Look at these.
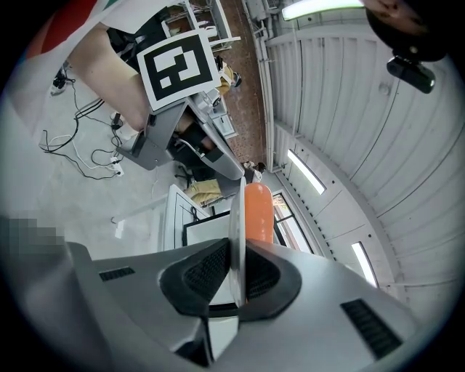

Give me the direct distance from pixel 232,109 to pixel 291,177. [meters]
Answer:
Close to 2.66m.
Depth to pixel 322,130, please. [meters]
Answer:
Around 1.49m.
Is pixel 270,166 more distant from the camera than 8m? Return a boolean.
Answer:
False
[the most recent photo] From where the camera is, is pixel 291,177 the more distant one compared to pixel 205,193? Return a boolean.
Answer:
True
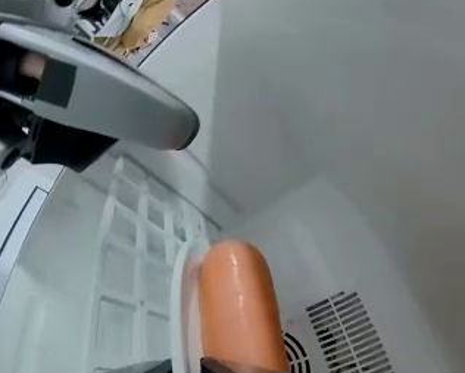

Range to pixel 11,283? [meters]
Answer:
The depth is 0.20m.
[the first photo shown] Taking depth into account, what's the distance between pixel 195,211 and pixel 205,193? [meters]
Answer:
I'd say 1.29m.
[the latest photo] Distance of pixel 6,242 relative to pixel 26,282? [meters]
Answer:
I get 0.13m.
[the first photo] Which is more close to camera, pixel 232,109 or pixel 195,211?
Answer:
Pretty sure it's pixel 195,211.
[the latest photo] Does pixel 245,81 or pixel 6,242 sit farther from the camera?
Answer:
Farther: pixel 6,242
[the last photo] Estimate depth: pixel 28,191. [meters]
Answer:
Maybe 0.38m.
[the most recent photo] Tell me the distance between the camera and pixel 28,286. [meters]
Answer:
I'd say 0.22m.
